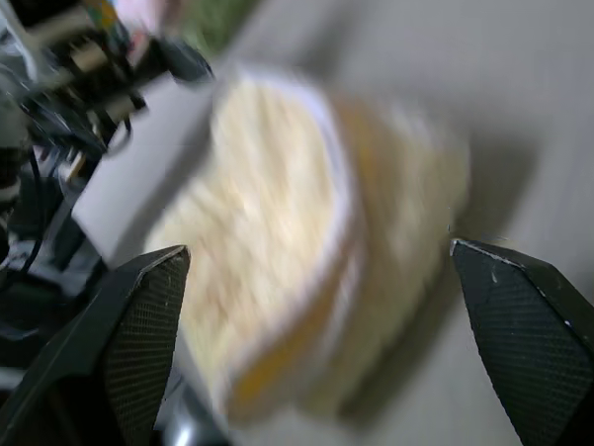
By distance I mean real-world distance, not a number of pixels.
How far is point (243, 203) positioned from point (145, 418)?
128 mm

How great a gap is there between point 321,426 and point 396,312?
0.053m

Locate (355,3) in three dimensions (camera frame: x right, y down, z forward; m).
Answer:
(0.037, -0.137, 0.244)

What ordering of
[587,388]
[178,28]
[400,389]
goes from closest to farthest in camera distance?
[587,388] → [400,389] → [178,28]

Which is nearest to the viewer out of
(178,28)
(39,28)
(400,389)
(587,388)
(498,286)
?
(587,388)

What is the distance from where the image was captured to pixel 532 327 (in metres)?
0.070

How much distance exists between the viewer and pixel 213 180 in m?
0.220

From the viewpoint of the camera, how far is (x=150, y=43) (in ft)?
0.795

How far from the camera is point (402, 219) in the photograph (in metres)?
0.131

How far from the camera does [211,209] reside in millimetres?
209

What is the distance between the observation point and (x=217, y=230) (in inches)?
7.76

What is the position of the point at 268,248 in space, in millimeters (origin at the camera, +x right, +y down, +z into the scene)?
(-12, 11, 162)

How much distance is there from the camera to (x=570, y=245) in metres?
0.111

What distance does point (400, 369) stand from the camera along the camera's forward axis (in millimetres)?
132

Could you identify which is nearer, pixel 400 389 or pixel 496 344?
pixel 496 344

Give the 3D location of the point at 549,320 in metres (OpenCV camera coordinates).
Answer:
(0.042, 0.016, 0.066)

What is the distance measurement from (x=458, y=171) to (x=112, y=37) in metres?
0.215

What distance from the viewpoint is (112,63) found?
0.747 ft

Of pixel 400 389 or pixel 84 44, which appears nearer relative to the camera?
pixel 400 389

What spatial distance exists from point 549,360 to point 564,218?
6.6cm

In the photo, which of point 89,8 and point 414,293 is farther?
point 89,8

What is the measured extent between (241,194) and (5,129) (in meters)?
0.214

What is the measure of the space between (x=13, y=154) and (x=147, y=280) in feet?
0.992
